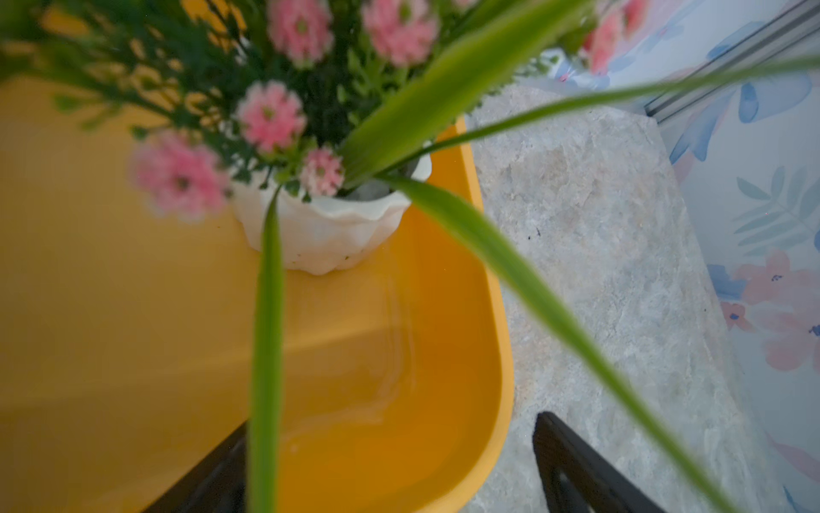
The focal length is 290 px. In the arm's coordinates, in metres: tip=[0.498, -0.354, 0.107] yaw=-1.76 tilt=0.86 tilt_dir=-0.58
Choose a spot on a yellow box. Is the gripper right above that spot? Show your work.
Yellow box: pixel (111, 334)
Where the gripper would land: (347, 396)
Error right in the image ~ -0.113 m
Error up in the image ~ 0.029 m
Image right, in the arm's axes = (cos(yaw), sin(yaw)) = (cos(-1.76), sin(-1.76)) = (-0.188, -0.982)
Image up, in the arm's axes = (-sin(yaw), cos(yaw)) = (0.982, -0.188)
Move = error right * image right + error up * image up = -0.113 * (-0.188, -0.982) + 0.029 * (0.982, -0.188) = (0.050, 0.106) m
New position = tip + move = (0.498, -0.354) + (0.050, 0.106) = (0.548, -0.248) m
Length of the move = sqrt(0.050**2 + 0.106**2) = 0.117 m
Lined up (within 0.02 m)? 0.117 >= 0.02, so no
